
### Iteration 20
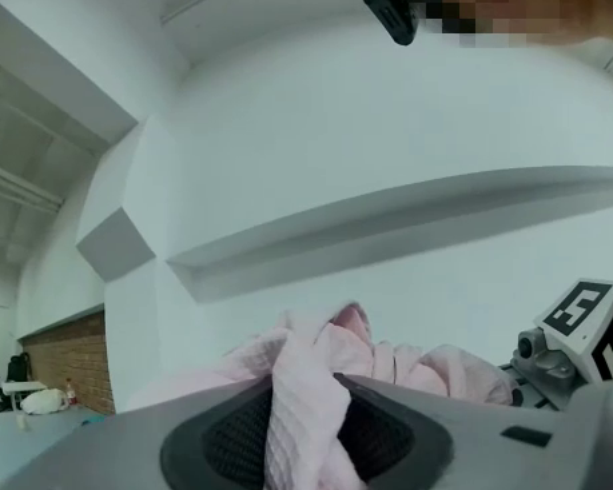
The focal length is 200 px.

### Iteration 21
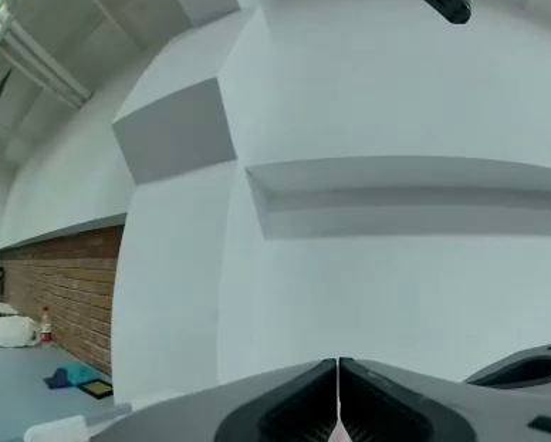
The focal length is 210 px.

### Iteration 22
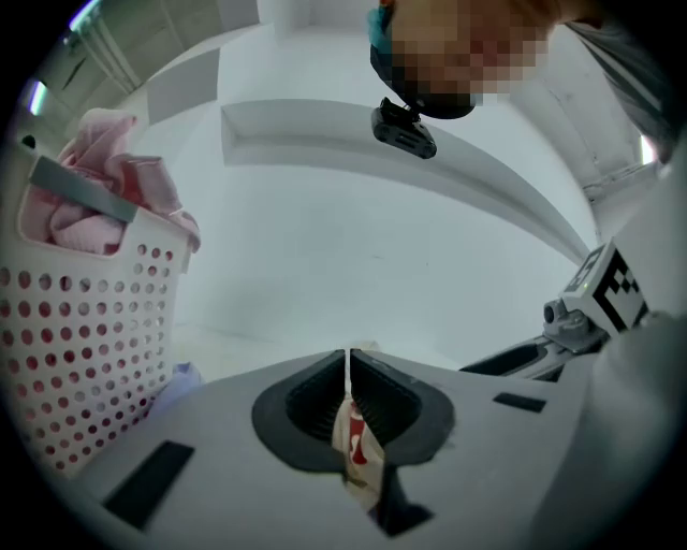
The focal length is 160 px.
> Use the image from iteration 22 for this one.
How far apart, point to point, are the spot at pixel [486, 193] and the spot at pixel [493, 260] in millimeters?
319mm.
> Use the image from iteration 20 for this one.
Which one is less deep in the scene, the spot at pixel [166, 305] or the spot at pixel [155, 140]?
The spot at pixel [166, 305].
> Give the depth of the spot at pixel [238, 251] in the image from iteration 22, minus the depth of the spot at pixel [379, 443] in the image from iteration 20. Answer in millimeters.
371mm.
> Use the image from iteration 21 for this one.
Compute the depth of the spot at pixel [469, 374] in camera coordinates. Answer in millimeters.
307mm.
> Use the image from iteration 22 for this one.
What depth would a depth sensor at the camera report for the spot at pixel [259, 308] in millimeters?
411mm.
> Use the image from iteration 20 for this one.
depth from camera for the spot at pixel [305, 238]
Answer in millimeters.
677mm.
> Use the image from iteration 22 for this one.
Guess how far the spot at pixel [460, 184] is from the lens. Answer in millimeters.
551mm.
